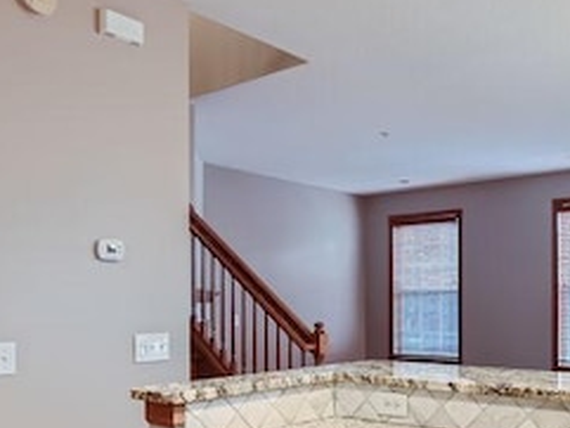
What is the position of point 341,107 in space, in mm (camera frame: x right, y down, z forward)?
(416, -704, 4996)

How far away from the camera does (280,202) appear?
7.54 m

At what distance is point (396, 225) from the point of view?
8.31m

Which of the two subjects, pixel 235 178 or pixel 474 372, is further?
pixel 235 178

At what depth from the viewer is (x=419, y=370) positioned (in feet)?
7.84

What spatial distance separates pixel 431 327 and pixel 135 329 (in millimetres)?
5438

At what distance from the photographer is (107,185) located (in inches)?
120

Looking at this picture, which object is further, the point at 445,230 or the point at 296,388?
the point at 445,230

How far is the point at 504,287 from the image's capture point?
7310mm

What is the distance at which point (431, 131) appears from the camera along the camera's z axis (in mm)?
5556

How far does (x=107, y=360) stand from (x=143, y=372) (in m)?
0.18

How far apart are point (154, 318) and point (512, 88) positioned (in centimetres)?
271

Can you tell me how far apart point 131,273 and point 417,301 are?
5486 millimetres

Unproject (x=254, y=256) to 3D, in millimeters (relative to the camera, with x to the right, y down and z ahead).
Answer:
(-275, 453, 7145)

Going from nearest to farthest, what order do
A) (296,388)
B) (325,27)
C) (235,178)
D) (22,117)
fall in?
(296,388) < (22,117) < (325,27) < (235,178)

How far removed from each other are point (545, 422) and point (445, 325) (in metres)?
6.13

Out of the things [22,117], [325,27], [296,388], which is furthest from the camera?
[325,27]

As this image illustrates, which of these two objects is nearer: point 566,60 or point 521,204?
point 566,60

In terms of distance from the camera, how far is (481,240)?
7.56 m

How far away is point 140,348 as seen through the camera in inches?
121

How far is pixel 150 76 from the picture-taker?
3.25m

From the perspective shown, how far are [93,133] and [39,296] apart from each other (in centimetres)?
69

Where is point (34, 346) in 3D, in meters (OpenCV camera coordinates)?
(-0.92, 0.51, 2.75)
